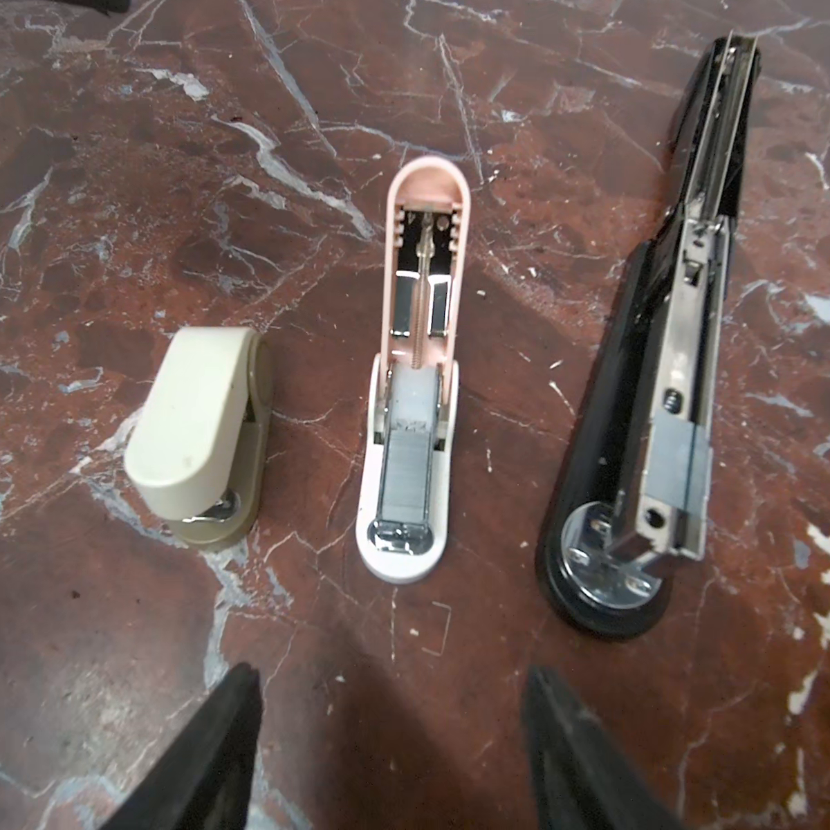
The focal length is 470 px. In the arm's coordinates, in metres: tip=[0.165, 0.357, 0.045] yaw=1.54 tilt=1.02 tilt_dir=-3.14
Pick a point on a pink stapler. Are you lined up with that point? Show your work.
Pink stapler: at (411, 374)
Spot straight below the gripper: (388, 695)
Offset right in the image ≈ 0.008 m
Offset up in the image ≈ 0.083 m
Image right, in the arm's axes = (cos(yaw), sin(yaw)) = (cos(1.54), sin(1.54)) = (0.031, 1.000)
Image up, in the arm's axes = (-sin(yaw), cos(yaw)) = (-1.000, 0.031)
Move = offset right × image right + offset up × image up = 0.008 × (0.031, 1.000) + 0.083 × (-1.000, 0.031) = (-0.083, 0.011) m
New position = tip + move = (0.165, 0.357) + (-0.083, 0.011) = (0.082, 0.368) m
Distance to move = √((-0.083)² + 0.011²) = 0.084 m
Lined up (within 0.02 m)? 0.084 ≥ 0.02, so no
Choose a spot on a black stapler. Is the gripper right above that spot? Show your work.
Black stapler: at (613, 402)
Spot straight below the gripper: (388, 695)
Offset right in the image ≈ 0.078 m
Offset up in the image ≈ 0.081 m
Image right, in the arm's axes = (cos(yaw), sin(yaw)) = (cos(1.54), sin(1.54)) = (0.031, 1.000)
Image up, in the arm's axes = (-sin(yaw), cos(yaw)) = (-1.000, 0.031)
Move = offset right × image right + offset up × image up = 0.078 × (0.031, 1.000) + 0.081 × (-1.000, 0.031) = (-0.079, 0.081) m
New position = tip + move = (0.165, 0.357) + (-0.079, 0.081) = (0.086, 0.438) m
Distance to move = √((-0.079)² + 0.081²) = 0.113 m
Lined up (within 0.02 m)? 0.113 ≥ 0.02, so no
